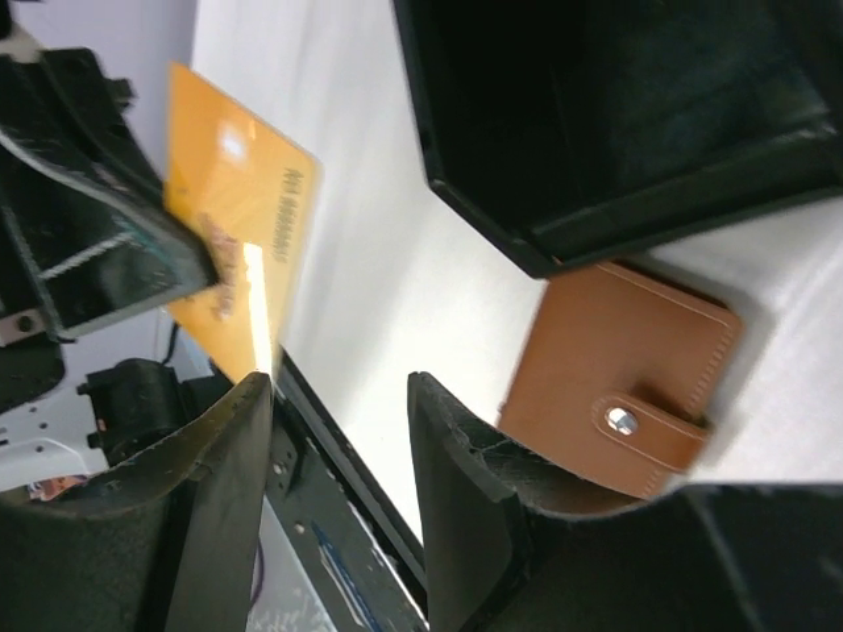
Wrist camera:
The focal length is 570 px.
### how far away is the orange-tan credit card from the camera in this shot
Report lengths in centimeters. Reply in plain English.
The orange-tan credit card lies at roughly 14.0 cm from the camera.

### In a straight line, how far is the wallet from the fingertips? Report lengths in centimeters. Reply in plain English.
Measured from the fingertips, the wallet is 13.5 cm away.

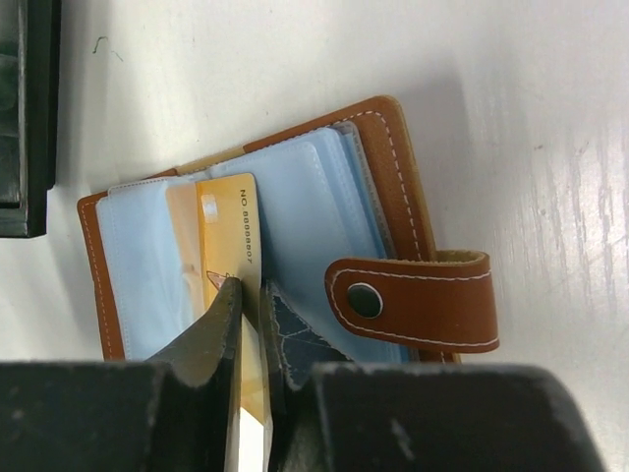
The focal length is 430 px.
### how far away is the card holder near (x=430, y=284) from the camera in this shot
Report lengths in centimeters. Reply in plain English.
The card holder near (x=430, y=284) lies at roughly 11.4 cm from the camera.

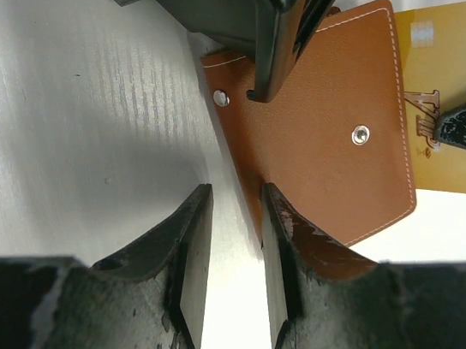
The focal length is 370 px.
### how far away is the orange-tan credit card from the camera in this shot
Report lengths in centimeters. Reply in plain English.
The orange-tan credit card lies at roughly 14.5 cm from the camera.

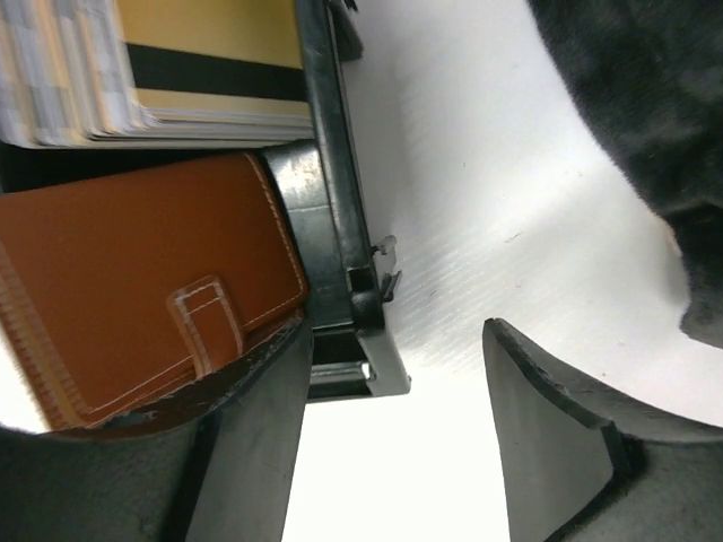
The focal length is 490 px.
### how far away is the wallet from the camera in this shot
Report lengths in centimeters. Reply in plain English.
The wallet lies at roughly 16.5 cm from the camera.

